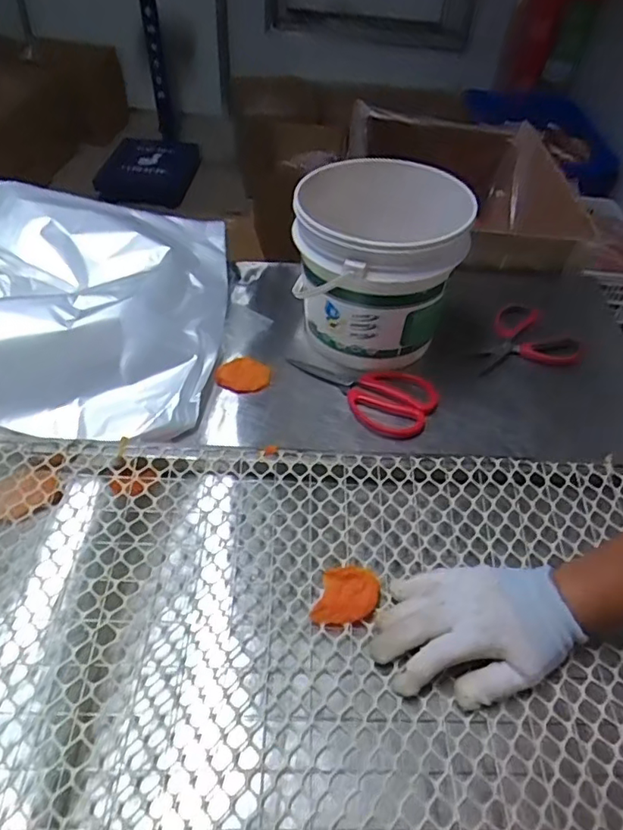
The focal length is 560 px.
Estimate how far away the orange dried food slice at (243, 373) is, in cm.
65.5
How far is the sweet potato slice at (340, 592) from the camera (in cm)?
48.3
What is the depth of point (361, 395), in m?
0.64
